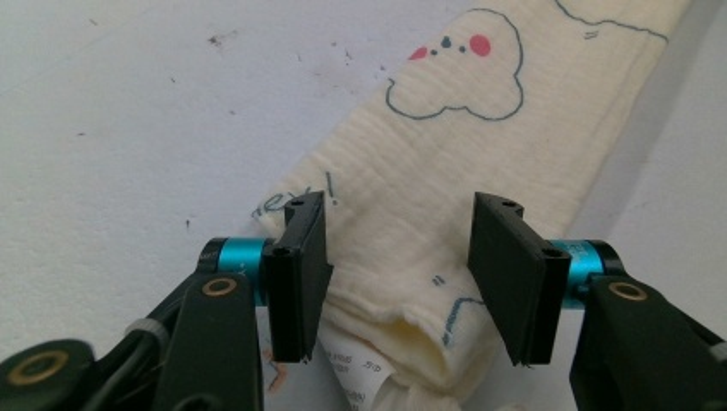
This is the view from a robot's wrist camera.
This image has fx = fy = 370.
depth at the spot at (x=107, y=95): 15 centimetres
the spot at (x=468, y=38) vs the spot at (x=146, y=208) farther: The spot at (x=468, y=38)
the spot at (x=696, y=245) distance from lens: 12 centimetres
the spot at (x=220, y=184) distance to camera: 13 centimetres
depth of the spot at (x=105, y=269): 11 centimetres
dist the spot at (x=144, y=196) to the spot at (x=696, y=245): 19 centimetres
the spot at (x=144, y=196) camera distance: 13 centimetres
